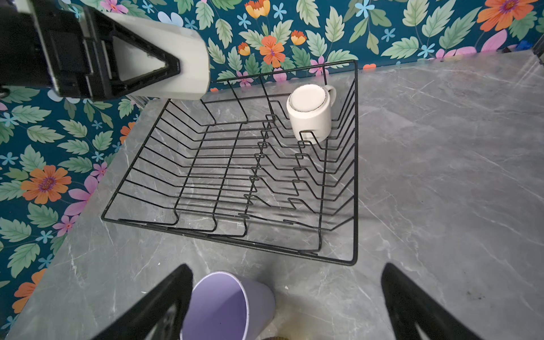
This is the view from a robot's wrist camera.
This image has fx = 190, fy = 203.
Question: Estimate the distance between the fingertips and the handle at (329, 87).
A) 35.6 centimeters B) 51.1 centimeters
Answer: A) 35.6 centimeters

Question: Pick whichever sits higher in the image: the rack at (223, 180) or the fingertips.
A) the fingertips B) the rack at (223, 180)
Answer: B) the rack at (223, 180)

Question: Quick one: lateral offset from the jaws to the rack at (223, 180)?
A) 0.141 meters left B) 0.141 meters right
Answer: A) 0.141 meters left

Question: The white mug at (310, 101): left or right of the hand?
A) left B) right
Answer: B) right

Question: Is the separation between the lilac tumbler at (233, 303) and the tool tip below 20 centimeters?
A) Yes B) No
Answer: B) No

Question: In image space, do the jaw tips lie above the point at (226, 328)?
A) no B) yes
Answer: B) yes

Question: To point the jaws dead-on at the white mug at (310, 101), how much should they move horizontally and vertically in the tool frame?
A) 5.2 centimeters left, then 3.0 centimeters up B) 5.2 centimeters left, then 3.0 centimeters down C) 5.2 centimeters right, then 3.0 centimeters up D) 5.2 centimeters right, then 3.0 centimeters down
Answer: C) 5.2 centimeters right, then 3.0 centimeters up

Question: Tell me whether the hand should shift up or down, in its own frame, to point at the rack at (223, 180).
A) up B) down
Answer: B) down

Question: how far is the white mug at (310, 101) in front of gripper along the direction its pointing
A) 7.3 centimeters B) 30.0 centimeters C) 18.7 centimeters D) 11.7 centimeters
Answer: B) 30.0 centimeters

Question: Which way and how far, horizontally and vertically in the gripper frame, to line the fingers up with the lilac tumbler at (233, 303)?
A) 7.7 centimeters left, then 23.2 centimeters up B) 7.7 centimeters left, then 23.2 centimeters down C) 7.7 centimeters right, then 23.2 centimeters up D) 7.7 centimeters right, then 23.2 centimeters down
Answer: B) 7.7 centimeters left, then 23.2 centimeters down

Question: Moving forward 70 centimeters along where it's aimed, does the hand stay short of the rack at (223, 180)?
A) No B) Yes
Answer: A) No

